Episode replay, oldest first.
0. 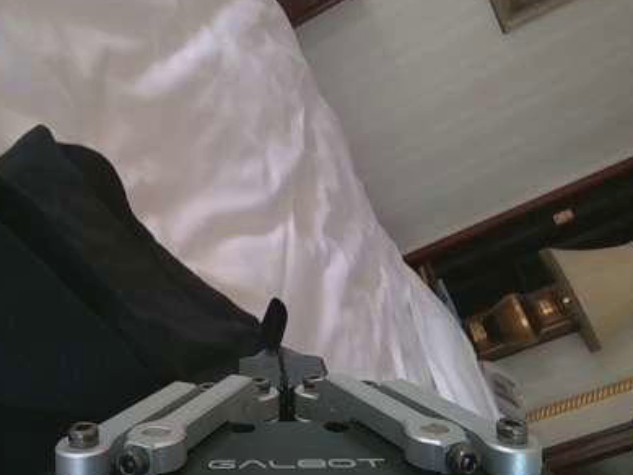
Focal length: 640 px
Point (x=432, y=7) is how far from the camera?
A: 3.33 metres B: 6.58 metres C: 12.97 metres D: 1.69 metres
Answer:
A
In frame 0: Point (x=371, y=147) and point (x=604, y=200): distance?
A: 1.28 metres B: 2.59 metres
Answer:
A
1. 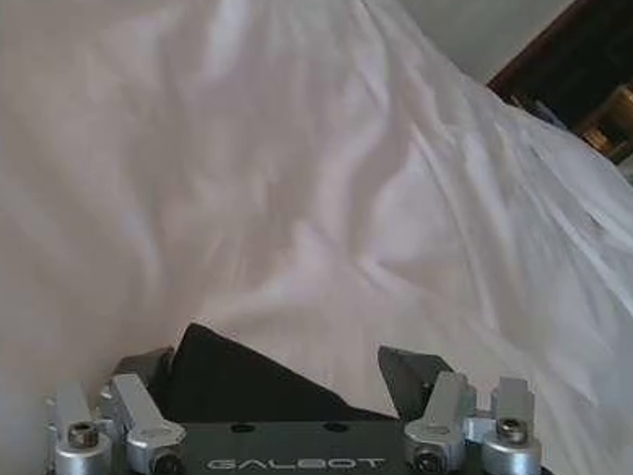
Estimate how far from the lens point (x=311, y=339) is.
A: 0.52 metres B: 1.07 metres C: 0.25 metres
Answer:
C
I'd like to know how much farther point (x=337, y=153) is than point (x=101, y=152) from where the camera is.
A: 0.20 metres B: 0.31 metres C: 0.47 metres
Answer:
A
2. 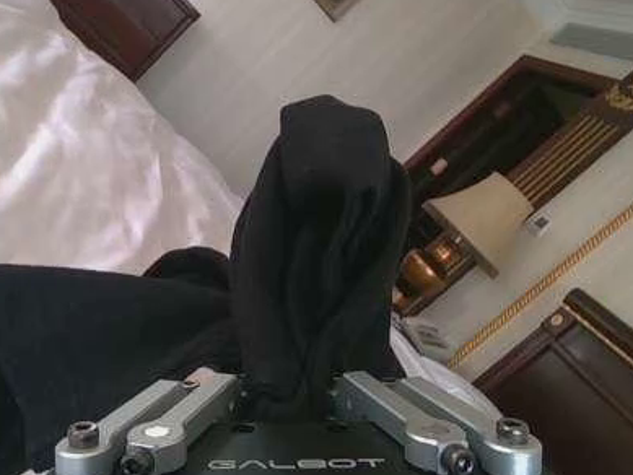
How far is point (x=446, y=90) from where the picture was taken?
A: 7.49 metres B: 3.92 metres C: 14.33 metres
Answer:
B
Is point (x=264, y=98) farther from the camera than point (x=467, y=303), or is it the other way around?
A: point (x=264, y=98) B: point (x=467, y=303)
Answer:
A
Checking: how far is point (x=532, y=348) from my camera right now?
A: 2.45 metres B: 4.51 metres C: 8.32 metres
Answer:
A
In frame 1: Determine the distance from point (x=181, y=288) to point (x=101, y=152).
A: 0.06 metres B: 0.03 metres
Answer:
A
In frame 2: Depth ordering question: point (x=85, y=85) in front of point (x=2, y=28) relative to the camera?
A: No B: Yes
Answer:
A
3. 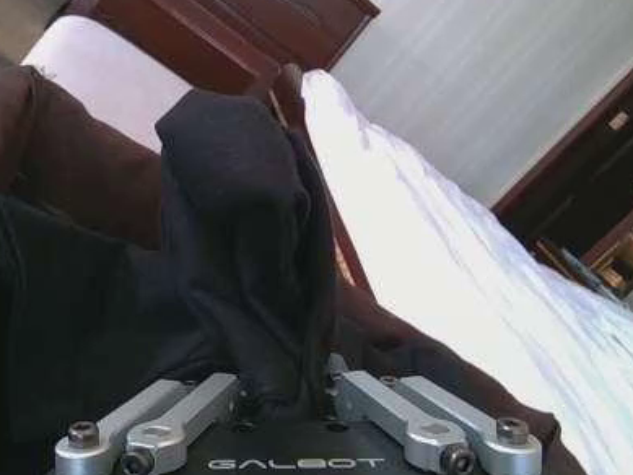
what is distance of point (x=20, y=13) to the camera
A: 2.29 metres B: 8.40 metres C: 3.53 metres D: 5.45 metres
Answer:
A
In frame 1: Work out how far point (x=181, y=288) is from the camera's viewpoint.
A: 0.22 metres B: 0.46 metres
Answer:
A
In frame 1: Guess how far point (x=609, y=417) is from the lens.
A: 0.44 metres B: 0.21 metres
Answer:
A
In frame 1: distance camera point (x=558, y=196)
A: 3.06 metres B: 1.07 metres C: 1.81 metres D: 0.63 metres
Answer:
B
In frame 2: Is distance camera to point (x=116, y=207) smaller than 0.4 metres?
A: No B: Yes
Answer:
A
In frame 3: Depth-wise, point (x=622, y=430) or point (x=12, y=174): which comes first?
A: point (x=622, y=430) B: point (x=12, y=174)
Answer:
B
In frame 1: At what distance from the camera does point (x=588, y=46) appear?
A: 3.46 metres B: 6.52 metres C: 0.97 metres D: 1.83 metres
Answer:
A
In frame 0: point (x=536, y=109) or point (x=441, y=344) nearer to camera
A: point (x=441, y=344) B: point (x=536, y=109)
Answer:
A
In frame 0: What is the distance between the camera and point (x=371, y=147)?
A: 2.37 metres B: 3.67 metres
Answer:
B
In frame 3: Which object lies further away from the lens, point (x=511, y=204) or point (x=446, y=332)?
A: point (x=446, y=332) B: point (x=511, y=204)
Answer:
B
